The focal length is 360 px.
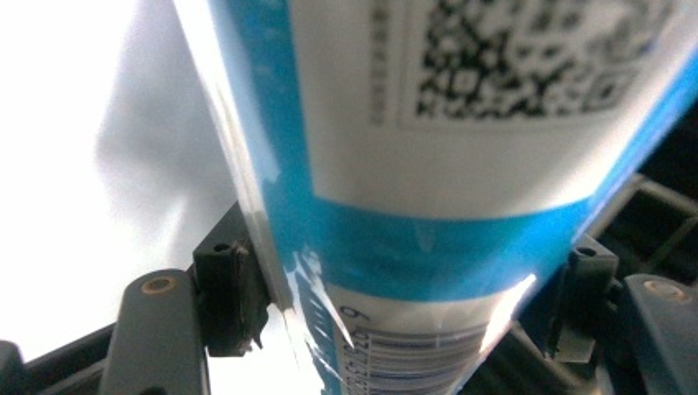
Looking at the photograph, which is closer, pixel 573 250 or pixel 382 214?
pixel 382 214

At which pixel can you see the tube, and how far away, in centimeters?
[427,165], 4.1 centimeters

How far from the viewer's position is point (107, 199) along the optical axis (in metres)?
0.091

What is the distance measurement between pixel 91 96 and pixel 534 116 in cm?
8.5

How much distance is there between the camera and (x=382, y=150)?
0.132 ft

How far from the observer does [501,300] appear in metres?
0.063

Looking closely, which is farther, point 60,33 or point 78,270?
point 78,270

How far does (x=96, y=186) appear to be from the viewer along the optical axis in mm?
88

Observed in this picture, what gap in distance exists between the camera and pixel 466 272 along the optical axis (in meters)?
0.054

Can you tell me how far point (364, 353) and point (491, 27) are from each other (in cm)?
5.8

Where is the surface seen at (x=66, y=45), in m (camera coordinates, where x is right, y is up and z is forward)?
(-0.055, 0.029, 0.069)

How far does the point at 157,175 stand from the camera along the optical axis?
0.310ft

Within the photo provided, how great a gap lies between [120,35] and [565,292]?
0.340 ft

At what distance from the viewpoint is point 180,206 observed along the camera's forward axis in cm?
10.4

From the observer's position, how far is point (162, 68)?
0.262 ft

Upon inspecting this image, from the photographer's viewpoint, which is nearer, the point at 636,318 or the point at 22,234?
the point at 636,318

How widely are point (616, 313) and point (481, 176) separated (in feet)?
0.160

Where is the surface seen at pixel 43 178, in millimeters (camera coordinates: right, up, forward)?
(-69, 4, 81)
